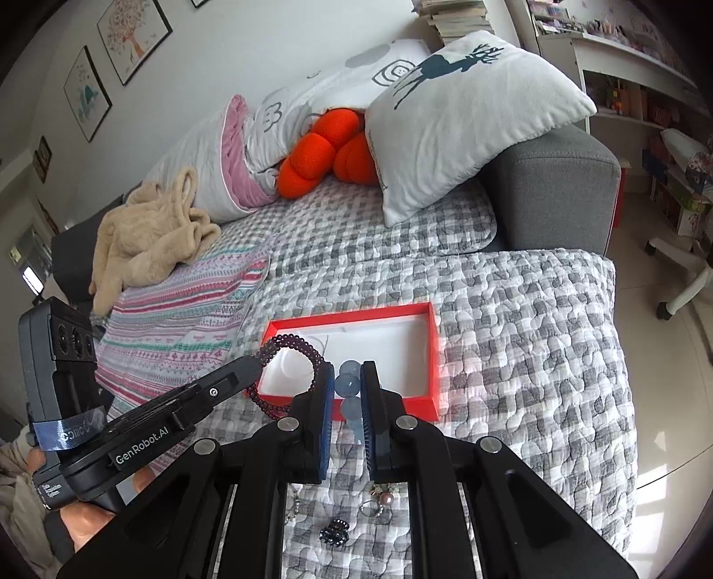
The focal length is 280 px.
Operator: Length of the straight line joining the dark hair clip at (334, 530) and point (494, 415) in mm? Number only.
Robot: 167
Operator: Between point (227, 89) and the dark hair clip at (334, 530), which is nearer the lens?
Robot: dark hair clip at (334, 530)
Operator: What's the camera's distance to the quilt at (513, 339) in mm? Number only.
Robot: 239
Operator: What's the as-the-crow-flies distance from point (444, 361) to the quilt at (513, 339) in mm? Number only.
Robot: 76
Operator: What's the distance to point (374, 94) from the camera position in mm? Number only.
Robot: 589
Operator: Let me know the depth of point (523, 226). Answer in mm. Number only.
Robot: 315
